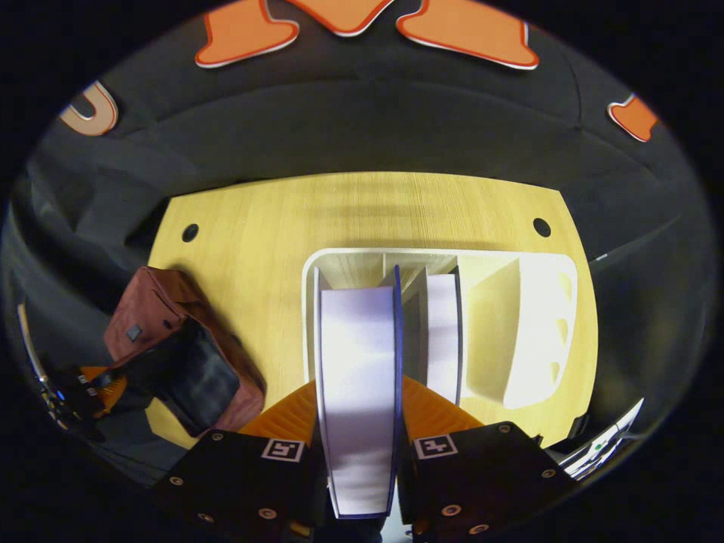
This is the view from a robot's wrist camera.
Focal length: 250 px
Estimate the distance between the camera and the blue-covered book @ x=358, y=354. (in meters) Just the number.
0.110

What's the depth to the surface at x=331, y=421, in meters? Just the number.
0.096

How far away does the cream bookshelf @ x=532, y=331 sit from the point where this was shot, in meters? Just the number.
0.246

